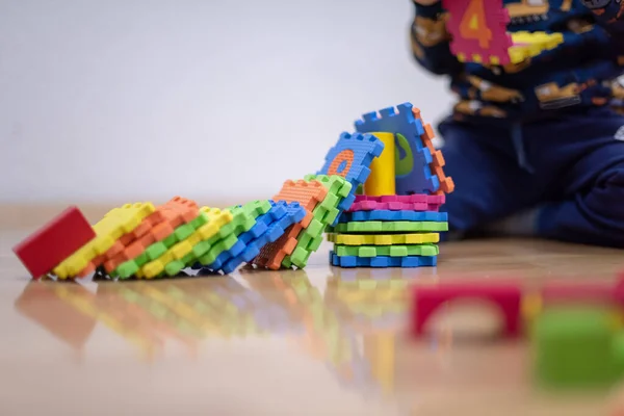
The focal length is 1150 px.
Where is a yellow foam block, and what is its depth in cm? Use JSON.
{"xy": [383, 238], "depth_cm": 144.0}
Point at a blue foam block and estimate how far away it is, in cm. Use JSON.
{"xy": [383, 261], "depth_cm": 144.7}
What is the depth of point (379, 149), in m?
1.451
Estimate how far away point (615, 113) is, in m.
1.820
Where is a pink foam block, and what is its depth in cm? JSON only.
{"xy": [467, 291], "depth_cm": 102.1}
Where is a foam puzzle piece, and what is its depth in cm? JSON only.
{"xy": [390, 227], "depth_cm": 144.1}
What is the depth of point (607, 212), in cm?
172.6
